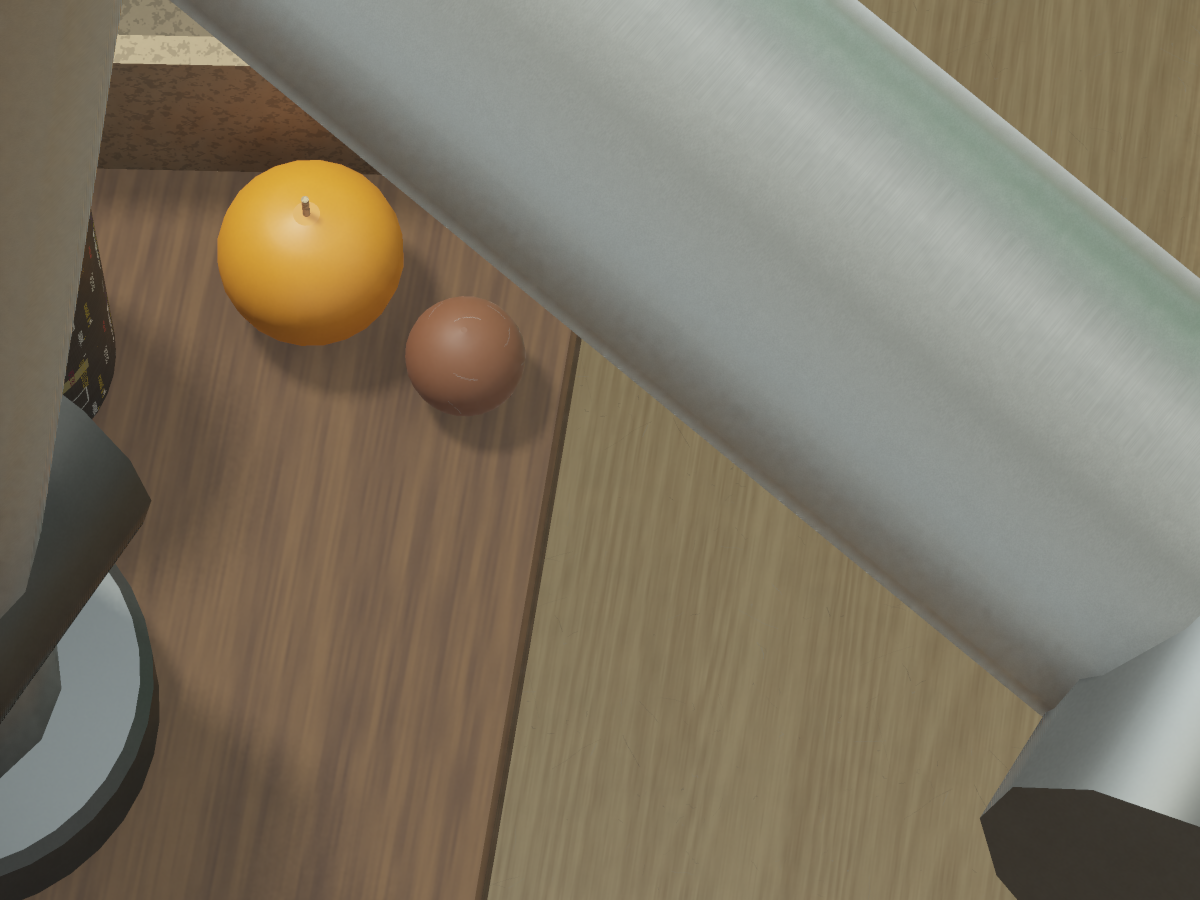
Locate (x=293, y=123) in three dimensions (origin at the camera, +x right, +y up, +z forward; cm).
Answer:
(-10.2, 10.9, 173.5)

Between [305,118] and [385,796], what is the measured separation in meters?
0.23

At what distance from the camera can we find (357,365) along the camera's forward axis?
1737mm

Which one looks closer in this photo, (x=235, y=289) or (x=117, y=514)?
(x=117, y=514)

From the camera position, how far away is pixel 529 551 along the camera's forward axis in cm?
170.9

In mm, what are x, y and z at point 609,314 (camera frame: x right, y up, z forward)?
(2, 25, 956)

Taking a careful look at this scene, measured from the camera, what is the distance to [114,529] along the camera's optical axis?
156.5cm

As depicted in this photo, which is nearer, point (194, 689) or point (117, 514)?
point (117, 514)

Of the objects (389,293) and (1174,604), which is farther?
(389,293)

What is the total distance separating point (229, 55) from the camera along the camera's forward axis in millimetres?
1701

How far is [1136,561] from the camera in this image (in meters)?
0.93

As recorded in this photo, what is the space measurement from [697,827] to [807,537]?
0.15 meters

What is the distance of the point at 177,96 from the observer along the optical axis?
1.72 m

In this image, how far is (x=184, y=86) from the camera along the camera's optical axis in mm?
1713

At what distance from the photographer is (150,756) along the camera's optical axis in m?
1.67

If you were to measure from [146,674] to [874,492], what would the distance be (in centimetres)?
73.9

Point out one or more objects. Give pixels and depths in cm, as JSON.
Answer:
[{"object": "ball", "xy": [465, 356], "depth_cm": 169.7}]

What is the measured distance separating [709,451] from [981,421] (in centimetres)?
145.6
